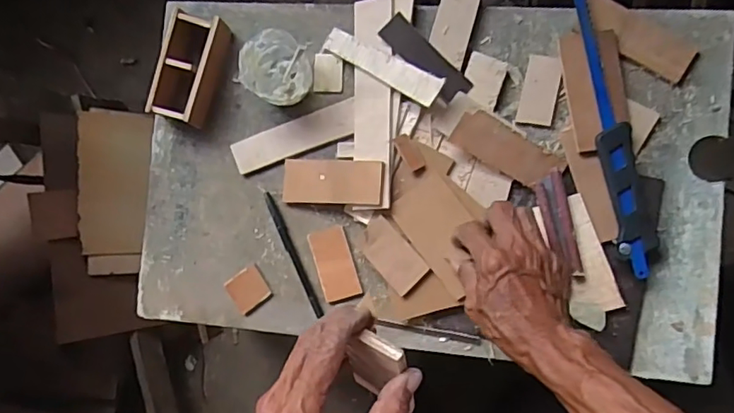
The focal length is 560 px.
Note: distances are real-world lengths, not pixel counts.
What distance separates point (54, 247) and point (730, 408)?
1222mm

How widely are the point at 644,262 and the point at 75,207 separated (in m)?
0.890

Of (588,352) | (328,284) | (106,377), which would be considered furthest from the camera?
(106,377)

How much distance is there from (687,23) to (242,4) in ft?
1.457

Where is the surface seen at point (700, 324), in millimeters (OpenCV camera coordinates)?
(305, 108, 510)

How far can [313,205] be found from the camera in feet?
1.896

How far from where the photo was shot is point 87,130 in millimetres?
982

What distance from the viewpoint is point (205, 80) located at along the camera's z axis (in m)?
0.591

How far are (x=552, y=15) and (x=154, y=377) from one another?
0.909m

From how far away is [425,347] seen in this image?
0.555 metres

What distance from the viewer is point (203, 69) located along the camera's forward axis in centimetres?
57.2

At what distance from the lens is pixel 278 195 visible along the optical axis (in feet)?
1.916

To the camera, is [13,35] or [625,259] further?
[13,35]

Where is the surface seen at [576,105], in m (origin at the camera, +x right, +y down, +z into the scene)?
(0.195, -0.094, 0.520)

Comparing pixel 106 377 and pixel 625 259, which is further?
pixel 106 377

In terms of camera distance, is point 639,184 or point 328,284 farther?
point 328,284

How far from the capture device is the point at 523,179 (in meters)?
0.531

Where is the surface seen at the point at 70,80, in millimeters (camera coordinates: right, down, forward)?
(-674, -287, 1264)

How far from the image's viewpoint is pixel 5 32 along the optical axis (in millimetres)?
1198

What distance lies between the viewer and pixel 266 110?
0.593m

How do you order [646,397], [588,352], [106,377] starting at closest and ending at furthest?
[646,397] → [588,352] → [106,377]

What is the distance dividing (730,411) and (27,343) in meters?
1.400

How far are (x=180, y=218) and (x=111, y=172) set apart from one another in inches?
19.19
